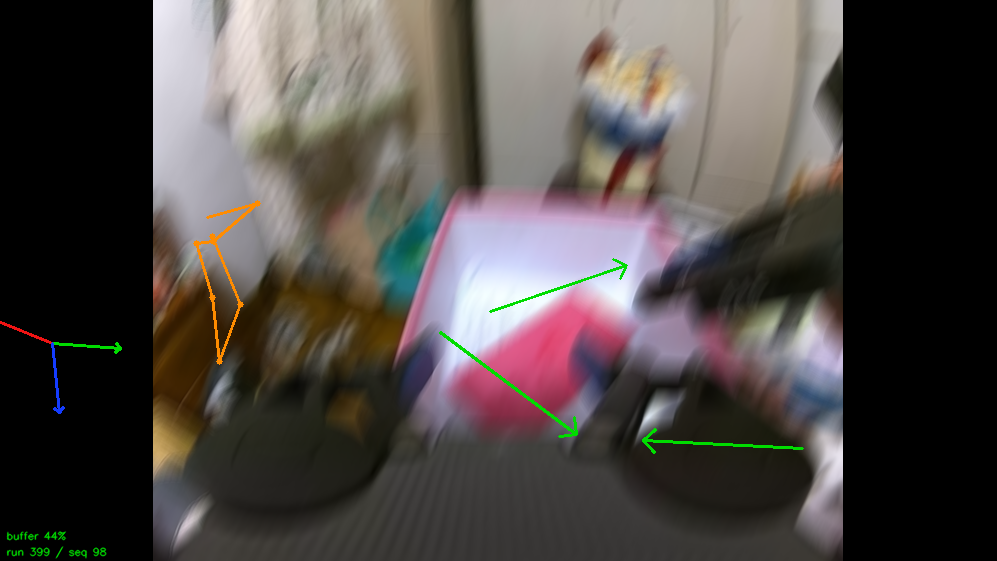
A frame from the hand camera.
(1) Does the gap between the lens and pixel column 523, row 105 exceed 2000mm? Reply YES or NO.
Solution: NO
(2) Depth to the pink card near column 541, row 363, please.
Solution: 289mm
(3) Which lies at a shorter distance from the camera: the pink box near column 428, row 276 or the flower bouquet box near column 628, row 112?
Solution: the pink box
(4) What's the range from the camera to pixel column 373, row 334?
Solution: 1146mm
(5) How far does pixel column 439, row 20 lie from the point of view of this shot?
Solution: 815mm
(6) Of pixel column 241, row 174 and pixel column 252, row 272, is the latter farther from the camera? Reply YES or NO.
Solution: YES
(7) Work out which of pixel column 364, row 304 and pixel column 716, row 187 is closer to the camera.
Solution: pixel column 716, row 187
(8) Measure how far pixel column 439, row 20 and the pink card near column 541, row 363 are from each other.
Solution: 1063mm
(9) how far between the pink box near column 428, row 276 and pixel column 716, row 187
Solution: 1080mm
